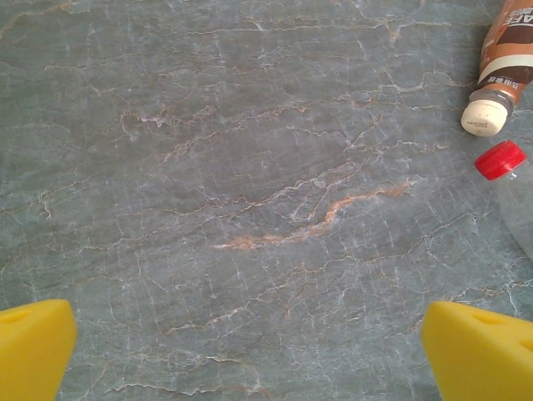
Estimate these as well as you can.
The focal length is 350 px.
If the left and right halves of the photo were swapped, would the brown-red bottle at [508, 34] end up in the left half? yes
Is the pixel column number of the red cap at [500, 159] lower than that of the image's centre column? no
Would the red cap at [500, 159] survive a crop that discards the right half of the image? no
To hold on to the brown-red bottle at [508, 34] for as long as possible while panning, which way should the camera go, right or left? right
